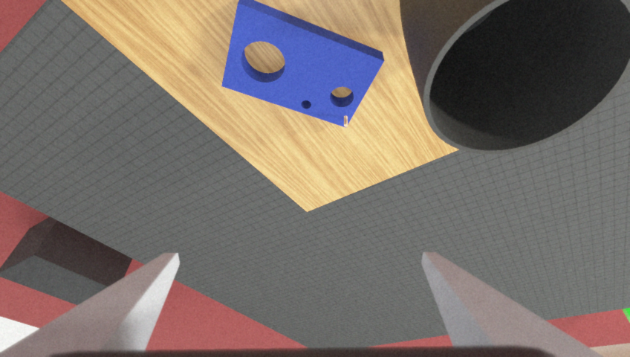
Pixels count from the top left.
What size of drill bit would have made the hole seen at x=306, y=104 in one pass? 1.3 centimetres
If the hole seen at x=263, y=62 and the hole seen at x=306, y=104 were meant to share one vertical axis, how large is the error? 7.5 centimetres
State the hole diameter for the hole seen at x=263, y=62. 5.2 centimetres
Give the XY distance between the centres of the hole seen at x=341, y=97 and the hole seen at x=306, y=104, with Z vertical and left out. 4.7 centimetres
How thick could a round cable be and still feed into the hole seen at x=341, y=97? 3.0 centimetres
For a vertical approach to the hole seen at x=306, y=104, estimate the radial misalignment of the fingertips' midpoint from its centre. 14.6 centimetres
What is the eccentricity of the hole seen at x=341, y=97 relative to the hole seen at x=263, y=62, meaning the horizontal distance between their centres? 10.5 centimetres
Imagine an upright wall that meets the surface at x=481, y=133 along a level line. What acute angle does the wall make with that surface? 0 degrees
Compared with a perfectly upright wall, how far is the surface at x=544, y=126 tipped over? 0 degrees
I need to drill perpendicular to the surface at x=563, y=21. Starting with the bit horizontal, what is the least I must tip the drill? 2 degrees
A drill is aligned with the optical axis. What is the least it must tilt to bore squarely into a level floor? 47 degrees
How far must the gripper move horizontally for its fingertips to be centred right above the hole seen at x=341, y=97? 13.5 centimetres
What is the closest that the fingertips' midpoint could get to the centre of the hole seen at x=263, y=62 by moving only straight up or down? 11.1 centimetres
